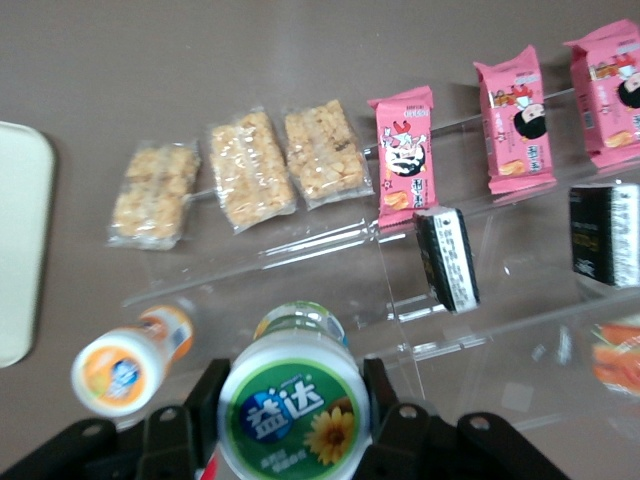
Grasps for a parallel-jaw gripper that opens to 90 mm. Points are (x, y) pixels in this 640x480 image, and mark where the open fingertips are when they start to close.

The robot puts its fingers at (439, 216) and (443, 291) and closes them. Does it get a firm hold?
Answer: No

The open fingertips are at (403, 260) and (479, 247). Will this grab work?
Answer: Yes

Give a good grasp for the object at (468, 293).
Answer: [[410, 265], [474, 249]]

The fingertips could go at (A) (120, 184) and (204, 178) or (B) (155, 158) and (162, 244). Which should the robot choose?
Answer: A

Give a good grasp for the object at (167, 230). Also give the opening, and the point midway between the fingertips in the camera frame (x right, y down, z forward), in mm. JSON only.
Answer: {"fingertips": [[117, 195], [200, 207]], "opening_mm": 87, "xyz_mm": [-168, -40, 391]}

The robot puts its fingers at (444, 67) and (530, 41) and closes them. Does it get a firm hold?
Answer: No

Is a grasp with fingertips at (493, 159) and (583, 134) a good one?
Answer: No

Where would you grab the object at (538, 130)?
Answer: [[461, 141], [548, 119]]

